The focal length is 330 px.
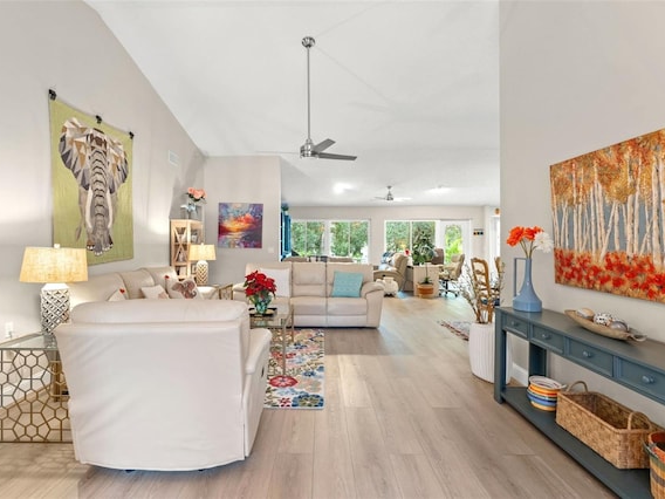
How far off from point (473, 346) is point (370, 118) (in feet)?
12.7

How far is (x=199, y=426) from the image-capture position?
5.47 feet

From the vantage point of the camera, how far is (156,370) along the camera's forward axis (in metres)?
1.58

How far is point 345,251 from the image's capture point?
11.4 m

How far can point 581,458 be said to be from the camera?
1892mm

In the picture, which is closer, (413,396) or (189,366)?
(189,366)

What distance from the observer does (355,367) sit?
11.2 feet

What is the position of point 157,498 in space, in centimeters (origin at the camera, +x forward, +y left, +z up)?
(162, 87, -123)

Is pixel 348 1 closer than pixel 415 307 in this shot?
Yes

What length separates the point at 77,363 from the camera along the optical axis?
5.14 ft

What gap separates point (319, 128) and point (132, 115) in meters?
2.80

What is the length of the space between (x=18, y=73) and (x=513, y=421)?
4.75m

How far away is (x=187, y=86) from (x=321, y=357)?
14.1 feet

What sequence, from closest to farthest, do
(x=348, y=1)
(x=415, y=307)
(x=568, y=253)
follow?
(x=568, y=253)
(x=348, y=1)
(x=415, y=307)

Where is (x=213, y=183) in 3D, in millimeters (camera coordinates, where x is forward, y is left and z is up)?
(6813, 2473, 1366)

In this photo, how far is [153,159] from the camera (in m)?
5.04

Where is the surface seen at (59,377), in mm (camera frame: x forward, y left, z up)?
(2292, 1946, -913)

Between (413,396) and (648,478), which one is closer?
(648,478)

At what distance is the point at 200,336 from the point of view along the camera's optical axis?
1.54 m

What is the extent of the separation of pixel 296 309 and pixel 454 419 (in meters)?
2.83

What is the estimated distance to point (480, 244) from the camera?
11.1 meters

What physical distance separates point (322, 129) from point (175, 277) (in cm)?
339

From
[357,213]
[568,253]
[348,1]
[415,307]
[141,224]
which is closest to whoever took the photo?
[568,253]
